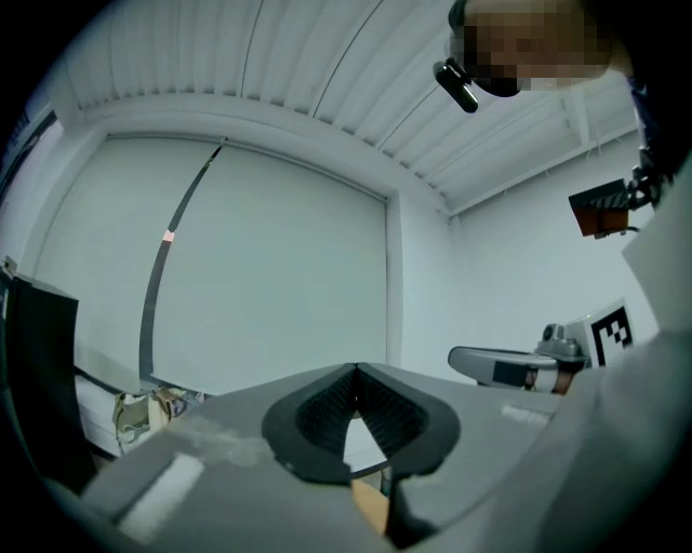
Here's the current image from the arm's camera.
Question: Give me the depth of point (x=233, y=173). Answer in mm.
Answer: Roughly 1020 mm.

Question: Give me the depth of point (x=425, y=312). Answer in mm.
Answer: Roughly 1318 mm.

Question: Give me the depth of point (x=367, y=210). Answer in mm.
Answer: Roughly 1504 mm.

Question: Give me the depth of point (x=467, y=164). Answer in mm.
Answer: Roughly 1327 mm.

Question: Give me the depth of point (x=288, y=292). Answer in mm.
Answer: Roughly 1050 mm.

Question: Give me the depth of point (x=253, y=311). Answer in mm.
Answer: Roughly 935 mm.

